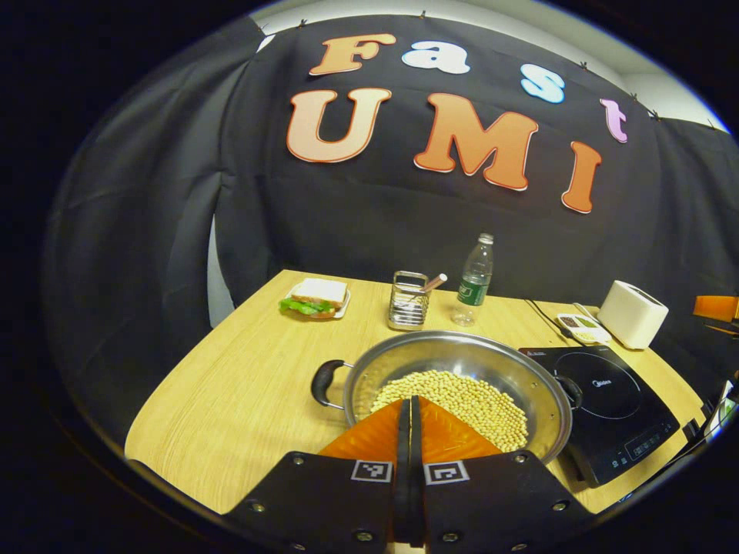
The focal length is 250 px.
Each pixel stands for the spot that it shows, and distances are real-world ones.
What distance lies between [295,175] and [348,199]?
21.0 cm

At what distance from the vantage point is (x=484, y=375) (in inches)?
11.44

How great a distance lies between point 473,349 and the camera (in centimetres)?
30.9

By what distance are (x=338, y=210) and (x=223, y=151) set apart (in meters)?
0.537

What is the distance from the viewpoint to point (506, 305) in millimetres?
626

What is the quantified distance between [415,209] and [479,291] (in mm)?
353

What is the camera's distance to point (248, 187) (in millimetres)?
761

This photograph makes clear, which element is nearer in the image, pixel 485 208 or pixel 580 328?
pixel 580 328

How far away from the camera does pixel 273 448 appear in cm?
19.1

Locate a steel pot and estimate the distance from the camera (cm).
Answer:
[453, 369], 30.7 cm

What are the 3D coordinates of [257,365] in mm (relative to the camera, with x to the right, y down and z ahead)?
(-175, 149, 325)

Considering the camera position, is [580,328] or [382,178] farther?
[382,178]

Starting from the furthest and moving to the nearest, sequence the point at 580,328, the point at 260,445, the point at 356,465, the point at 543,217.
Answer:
the point at 543,217, the point at 580,328, the point at 260,445, the point at 356,465

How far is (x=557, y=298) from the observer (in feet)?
2.431

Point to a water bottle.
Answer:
(473, 281)

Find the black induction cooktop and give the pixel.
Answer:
[610,401]

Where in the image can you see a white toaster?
(633, 313)

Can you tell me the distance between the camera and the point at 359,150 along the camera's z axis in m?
0.652

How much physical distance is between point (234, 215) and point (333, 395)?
77.3 cm

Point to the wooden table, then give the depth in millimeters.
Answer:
(237, 385), 278 millimeters

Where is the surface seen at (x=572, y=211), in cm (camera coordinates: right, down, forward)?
(66.9, -26.1, 59.2)

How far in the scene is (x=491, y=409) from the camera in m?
0.236

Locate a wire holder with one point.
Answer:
[409,300]
